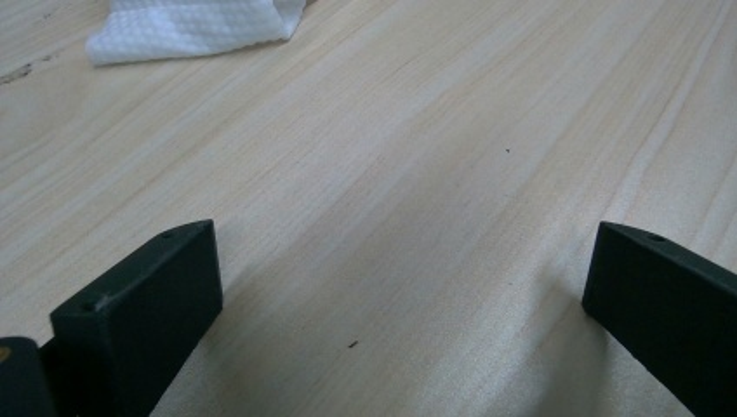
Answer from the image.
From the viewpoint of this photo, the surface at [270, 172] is 0.12 m away.
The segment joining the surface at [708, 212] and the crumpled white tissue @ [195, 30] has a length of 0.17 m.
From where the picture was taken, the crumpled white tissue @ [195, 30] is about 0.13 m away.
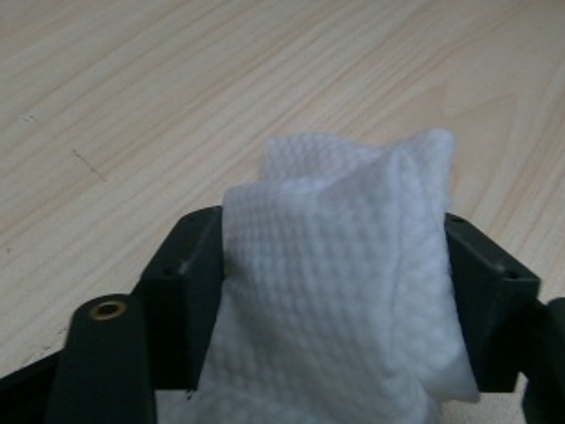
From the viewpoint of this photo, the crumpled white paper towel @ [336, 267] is 0.07 m away.
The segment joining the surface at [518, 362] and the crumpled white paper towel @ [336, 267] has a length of 0.03 m.
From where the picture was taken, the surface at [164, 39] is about 0.16 m away.
